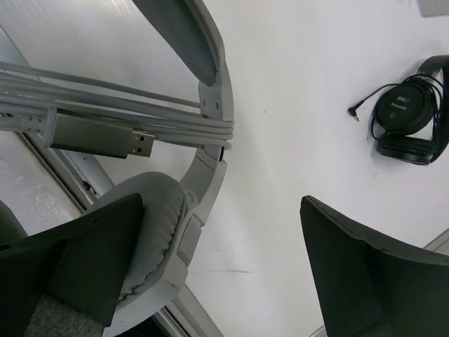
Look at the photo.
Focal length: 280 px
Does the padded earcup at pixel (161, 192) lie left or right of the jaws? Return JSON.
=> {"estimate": "left"}
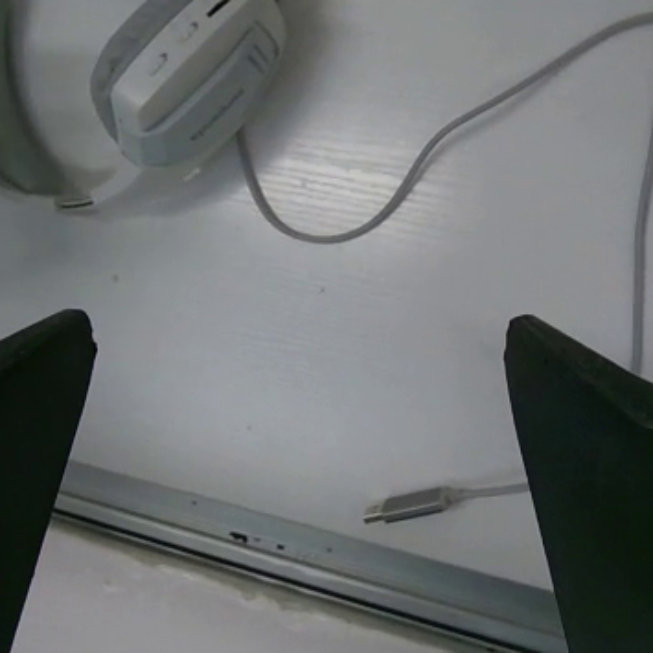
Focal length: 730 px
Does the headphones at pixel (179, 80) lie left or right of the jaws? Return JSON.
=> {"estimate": "left"}
